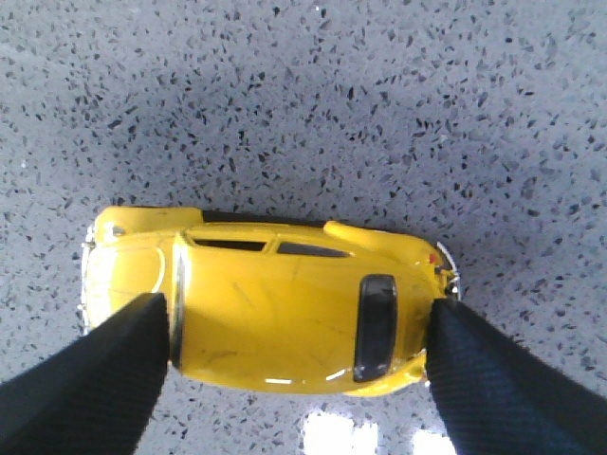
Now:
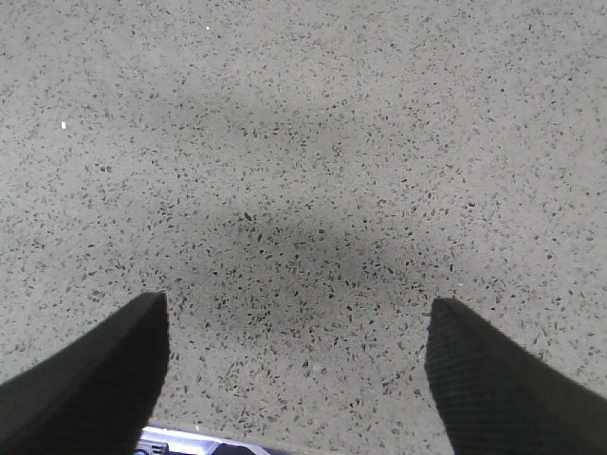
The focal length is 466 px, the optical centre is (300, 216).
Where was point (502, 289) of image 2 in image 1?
out of view
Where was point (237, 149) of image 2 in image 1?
out of view
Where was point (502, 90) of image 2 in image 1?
out of view
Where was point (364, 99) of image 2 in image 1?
out of view
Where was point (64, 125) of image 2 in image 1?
out of view
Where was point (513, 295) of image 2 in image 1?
out of view
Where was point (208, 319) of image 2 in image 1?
out of view
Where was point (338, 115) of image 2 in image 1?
out of view
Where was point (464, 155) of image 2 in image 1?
out of view
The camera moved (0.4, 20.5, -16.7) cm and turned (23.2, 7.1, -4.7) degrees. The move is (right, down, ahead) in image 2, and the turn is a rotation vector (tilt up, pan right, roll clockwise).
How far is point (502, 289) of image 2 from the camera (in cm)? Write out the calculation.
Same point in image 1: out of view, so can't triangulate
Depth ≈ 23.3 cm
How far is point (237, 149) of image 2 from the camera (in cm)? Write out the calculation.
Same point in image 1: out of view, so can't triangulate
Depth ≈ 26.3 cm
